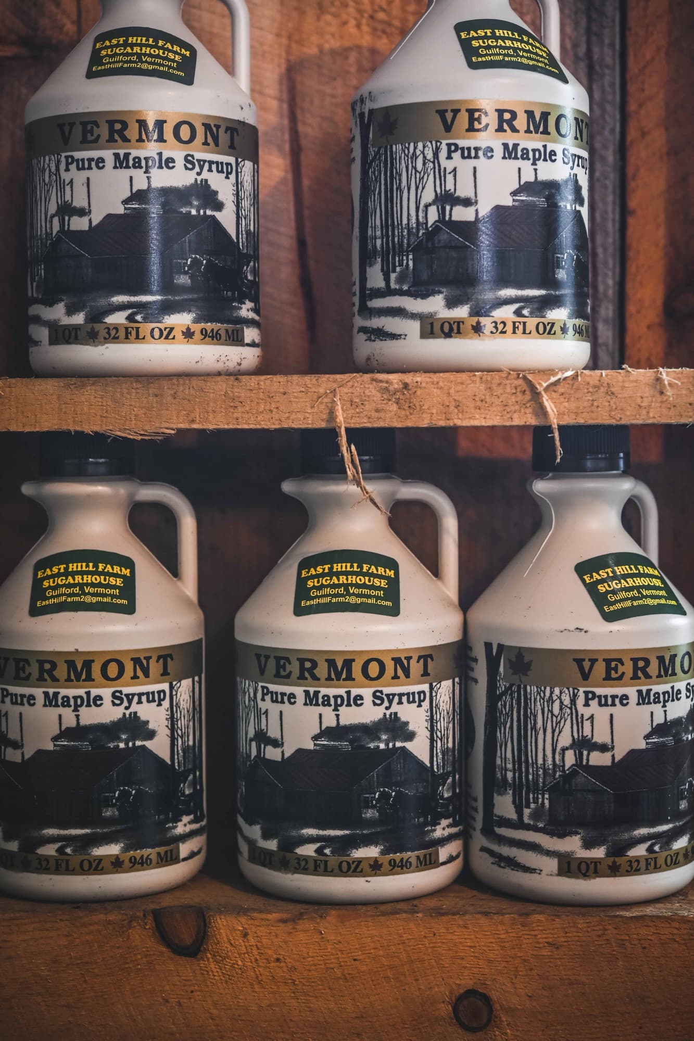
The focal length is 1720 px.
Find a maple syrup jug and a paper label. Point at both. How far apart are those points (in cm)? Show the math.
Maple syrup jug: at (352, 696), depth ~ 78.6 cm
Paper label: at (469, 223), depth ~ 76.9 cm
Difference across the image ~ 22.0 cm
Depth difference = 78.6 - 76.9 = 1.7 cm
Distance = sqrt(difference across the image**2 + depth difference**2) = sqrt(22.0**2 + 1.7**2) = 22.1 cm
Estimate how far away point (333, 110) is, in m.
0.906
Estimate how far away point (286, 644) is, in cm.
79.3
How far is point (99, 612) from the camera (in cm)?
80.0
